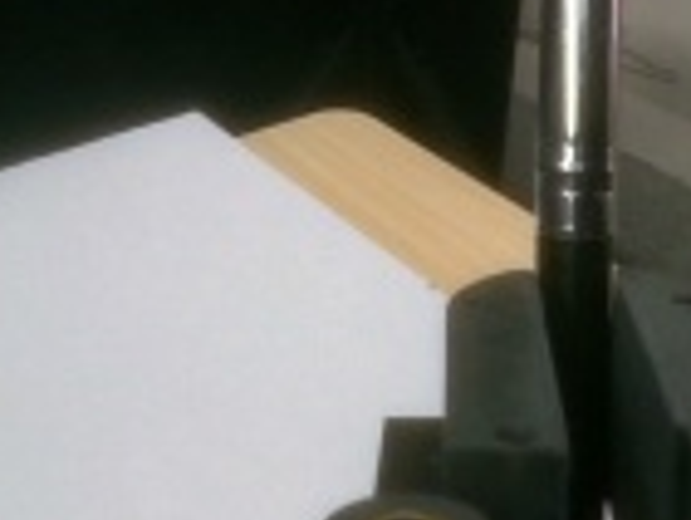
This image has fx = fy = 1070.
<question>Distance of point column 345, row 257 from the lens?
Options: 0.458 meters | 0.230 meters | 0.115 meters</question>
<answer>0.458 meters</answer>
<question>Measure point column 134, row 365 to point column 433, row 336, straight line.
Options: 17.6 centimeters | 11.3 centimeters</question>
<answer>11.3 centimeters</answer>
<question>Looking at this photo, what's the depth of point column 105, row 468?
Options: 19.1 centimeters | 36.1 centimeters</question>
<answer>36.1 centimeters</answer>
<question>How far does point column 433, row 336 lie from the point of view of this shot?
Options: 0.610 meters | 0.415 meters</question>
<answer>0.415 meters</answer>
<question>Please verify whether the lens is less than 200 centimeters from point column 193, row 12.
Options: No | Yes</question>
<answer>Yes</answer>
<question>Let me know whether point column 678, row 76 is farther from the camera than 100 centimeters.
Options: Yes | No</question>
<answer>Yes</answer>
